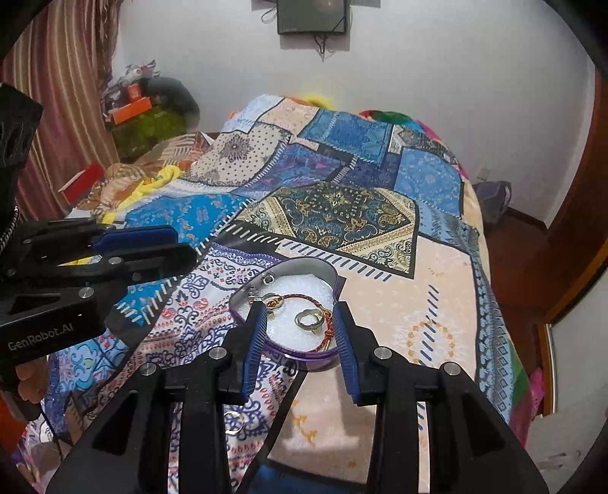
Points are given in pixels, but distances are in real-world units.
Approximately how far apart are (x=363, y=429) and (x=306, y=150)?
597mm

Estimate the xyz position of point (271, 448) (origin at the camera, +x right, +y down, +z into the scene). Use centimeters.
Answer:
(-1.7, 14.1, 12.3)

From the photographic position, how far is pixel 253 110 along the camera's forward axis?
2.128 ft

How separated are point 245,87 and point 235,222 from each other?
145.0cm

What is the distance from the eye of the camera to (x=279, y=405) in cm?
14.7

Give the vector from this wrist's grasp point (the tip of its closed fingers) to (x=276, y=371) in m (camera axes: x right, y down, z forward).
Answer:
(-0.017, 0.060, 0.043)

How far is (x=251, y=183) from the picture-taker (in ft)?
1.66

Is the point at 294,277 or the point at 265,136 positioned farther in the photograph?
the point at 265,136

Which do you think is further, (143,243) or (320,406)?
(320,406)

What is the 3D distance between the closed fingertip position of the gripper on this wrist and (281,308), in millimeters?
69

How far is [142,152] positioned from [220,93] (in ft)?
2.25

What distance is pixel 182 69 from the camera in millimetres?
1197

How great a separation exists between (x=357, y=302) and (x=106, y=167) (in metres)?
1.98

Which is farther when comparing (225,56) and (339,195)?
(225,56)

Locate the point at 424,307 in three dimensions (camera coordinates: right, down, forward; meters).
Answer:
(0.134, 0.059, 0.214)

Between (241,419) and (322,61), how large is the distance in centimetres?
153.9

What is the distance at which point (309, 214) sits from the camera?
0.992 feet

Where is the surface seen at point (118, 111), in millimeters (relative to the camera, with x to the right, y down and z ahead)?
(-1141, -899, 979)

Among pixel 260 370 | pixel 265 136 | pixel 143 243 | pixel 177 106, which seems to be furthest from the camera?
pixel 177 106

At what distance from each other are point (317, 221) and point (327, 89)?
4.211 feet

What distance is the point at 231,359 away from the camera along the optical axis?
7.7cm

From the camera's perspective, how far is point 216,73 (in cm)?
120.6

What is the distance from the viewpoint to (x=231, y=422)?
5.48 inches

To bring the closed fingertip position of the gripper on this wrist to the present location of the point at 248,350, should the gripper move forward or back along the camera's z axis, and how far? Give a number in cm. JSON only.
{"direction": "back", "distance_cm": 4.6}

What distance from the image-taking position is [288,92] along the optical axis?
1238mm

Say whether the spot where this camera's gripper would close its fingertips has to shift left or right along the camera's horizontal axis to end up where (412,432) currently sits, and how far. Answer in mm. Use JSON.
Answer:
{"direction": "right", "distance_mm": 30}

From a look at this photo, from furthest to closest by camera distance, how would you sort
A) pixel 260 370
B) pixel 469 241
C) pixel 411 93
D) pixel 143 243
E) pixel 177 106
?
pixel 177 106 > pixel 411 93 > pixel 469 241 > pixel 260 370 > pixel 143 243
